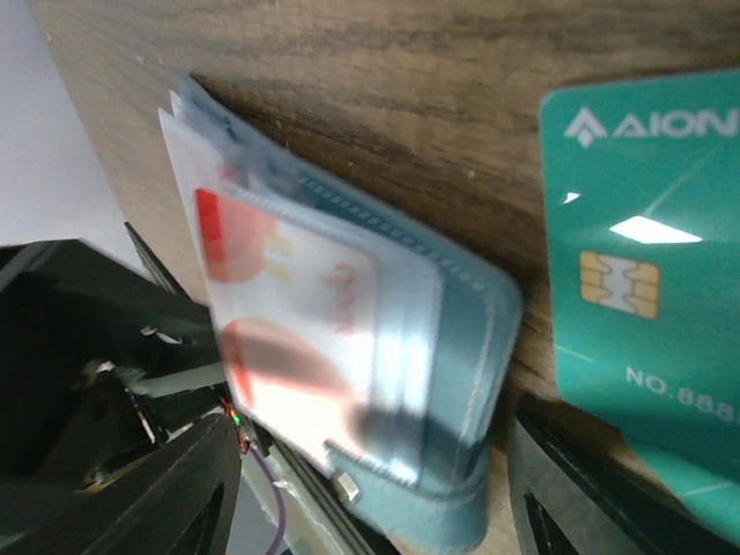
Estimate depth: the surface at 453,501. Looks like 9.9 centimetres.
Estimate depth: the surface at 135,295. Looks like 14.1 centimetres.
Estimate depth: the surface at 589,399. Looks like 7.7 centimetres.
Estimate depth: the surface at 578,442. Looks like 8.5 centimetres.
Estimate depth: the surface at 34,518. Looks like 9.8 centimetres.
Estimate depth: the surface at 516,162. Looks like 6.9 centimetres.
